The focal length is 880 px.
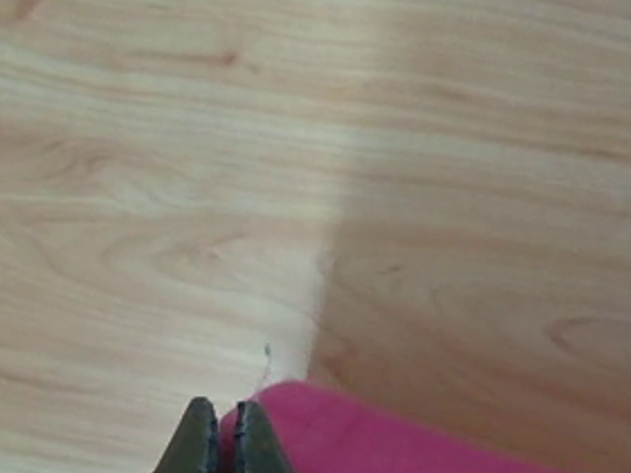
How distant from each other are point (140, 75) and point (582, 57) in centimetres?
11.5

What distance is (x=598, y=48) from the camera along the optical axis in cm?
23.0

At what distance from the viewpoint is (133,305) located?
24.2 cm

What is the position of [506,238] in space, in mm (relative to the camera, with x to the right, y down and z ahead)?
(49, 1, 232)

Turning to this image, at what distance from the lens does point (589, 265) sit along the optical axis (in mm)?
230

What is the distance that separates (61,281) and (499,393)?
0.408 feet

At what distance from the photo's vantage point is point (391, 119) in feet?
0.77

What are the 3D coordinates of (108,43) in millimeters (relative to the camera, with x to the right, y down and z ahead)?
(-57, -53, 243)

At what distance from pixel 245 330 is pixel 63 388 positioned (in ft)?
0.18

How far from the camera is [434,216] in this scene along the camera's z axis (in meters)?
0.23

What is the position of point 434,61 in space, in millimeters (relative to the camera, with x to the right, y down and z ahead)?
(30, -45, 234)

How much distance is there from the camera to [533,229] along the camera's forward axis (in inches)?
9.11

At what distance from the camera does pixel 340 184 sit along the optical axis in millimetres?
236

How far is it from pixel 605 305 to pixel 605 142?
41 millimetres

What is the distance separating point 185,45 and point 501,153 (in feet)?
0.29

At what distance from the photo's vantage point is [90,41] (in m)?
0.24

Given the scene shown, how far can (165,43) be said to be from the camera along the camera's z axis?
0.791 feet

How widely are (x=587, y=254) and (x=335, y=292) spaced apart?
0.212 feet
